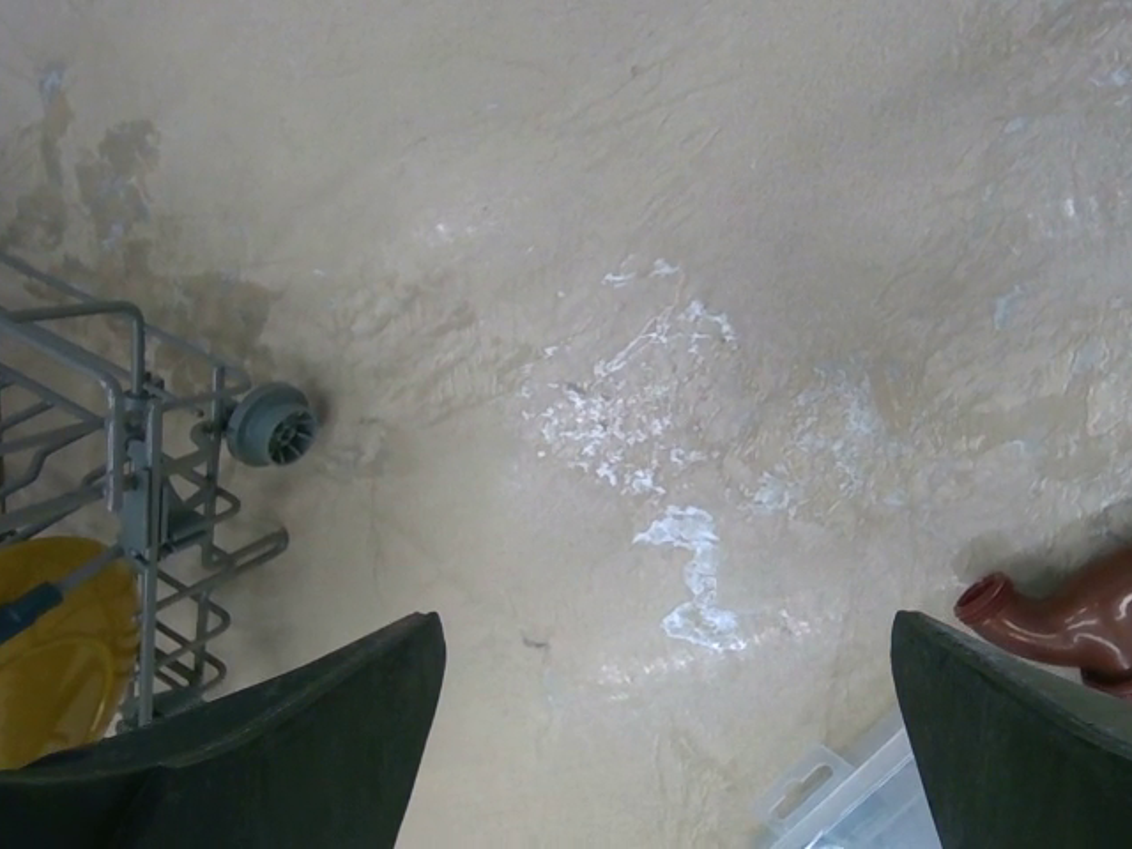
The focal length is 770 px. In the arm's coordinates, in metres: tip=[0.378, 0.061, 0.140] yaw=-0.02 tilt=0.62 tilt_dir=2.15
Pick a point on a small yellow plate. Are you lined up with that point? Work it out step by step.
Small yellow plate: pixel (16, 699)
Going straight down, the gripper lands at: (802, 457)
Error right in the picture ≈ -0.242 m
Error up in the picture ≈ -0.079 m
Picture right, in the arm's axes = (cos(yaw), sin(yaw)) = (cos(-0.02), sin(-0.02)) = (1.000, -0.020)
Picture up, in the arm's axes = (-sin(yaw), cos(yaw)) = (0.020, 1.000)
Move = error right × picture right + error up × picture up = -0.242 × (1.000, -0.020) + (-0.079) × (0.020, 1.000) = (-0.244, -0.074) m
Target = tip + move = (0.378, 0.061) + (-0.244, -0.074) = (0.134, -0.013) m
Length of the move = √((-0.244)² + (-0.074)²) = 0.255 m
Lined up (within 0.02 m)? 0.255 ≥ 0.02, so no
